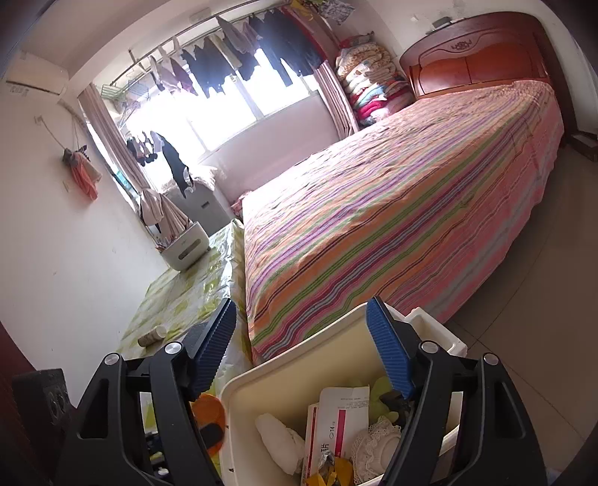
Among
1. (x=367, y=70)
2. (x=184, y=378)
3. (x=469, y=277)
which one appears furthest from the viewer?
(x=367, y=70)

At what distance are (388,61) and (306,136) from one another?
141.6cm

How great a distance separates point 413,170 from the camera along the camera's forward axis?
0.446 meters

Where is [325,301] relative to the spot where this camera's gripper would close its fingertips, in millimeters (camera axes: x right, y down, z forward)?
(39, 54, 235)

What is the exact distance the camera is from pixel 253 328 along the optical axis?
0.361 meters

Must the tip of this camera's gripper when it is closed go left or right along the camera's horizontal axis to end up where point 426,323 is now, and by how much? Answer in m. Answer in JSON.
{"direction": "right", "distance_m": 0.104}

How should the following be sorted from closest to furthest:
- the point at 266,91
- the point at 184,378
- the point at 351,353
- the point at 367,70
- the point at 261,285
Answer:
the point at 184,378 → the point at 351,353 → the point at 261,285 → the point at 367,70 → the point at 266,91

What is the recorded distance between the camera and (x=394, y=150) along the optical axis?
2.149ft

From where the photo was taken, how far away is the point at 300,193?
76.3 cm

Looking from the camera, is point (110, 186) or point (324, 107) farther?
point (324, 107)

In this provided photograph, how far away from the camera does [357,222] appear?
0.391m

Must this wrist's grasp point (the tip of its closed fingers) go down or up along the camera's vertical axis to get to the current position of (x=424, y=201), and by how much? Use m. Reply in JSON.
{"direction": "up", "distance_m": 0.118}

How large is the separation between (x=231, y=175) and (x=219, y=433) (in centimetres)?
274.9

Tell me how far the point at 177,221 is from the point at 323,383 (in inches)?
74.34

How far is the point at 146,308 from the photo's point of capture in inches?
27.95

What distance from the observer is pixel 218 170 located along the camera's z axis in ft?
8.202

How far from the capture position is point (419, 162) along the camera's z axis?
46.4 centimetres

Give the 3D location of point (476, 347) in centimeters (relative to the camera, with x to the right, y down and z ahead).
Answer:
(46.6, 27.0, 43.1)

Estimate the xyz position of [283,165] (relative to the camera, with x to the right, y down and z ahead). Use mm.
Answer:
(-213, -980, 2705)

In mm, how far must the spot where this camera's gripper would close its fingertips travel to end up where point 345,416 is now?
158

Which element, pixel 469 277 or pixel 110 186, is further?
pixel 110 186

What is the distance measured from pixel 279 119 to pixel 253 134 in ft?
1.189

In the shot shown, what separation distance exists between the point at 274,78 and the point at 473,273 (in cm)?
295.7

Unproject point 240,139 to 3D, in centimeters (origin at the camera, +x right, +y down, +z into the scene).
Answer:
(-72.5, -126.8, 248.0)

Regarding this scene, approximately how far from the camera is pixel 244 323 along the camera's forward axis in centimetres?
39.9

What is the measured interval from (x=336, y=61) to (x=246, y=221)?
8.100 feet

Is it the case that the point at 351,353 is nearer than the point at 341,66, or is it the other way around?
the point at 351,353
